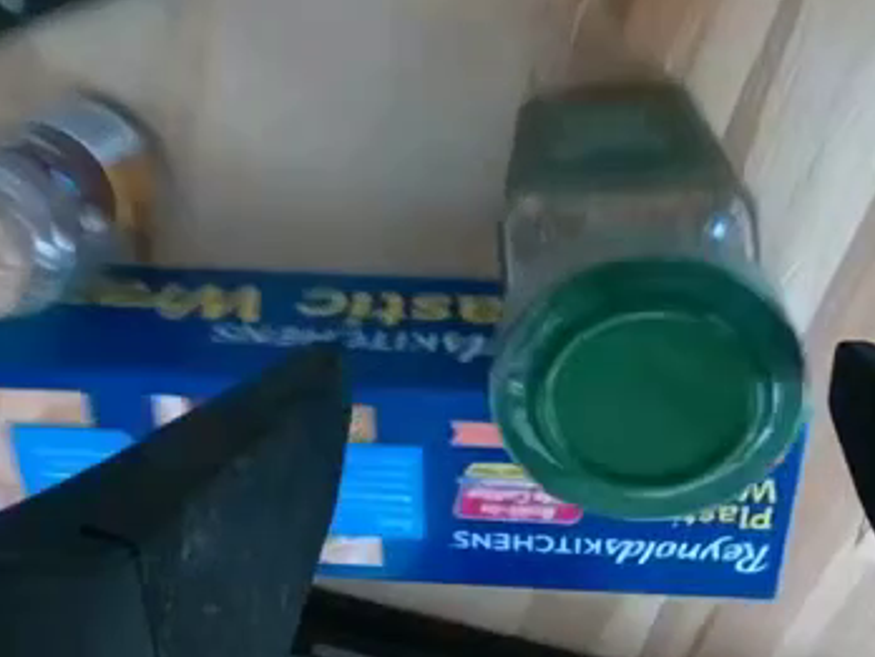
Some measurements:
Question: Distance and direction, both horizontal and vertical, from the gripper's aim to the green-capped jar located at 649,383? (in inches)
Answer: right by 0.3, down by 0.1

